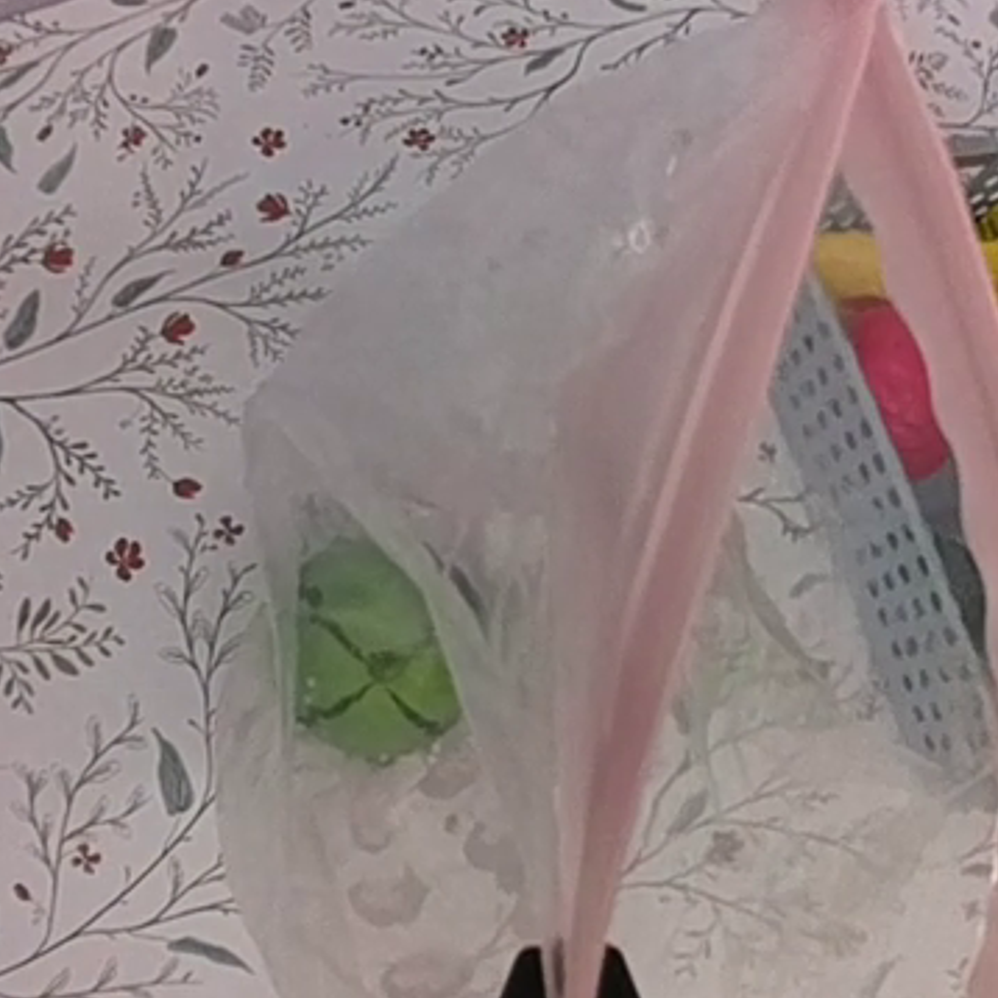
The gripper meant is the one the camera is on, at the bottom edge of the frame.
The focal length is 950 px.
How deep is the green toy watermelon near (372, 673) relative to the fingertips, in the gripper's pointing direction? 0.240 m
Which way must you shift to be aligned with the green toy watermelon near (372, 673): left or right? left
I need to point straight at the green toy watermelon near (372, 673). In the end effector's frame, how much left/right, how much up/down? 0.078 m to the left; 0.133 m down
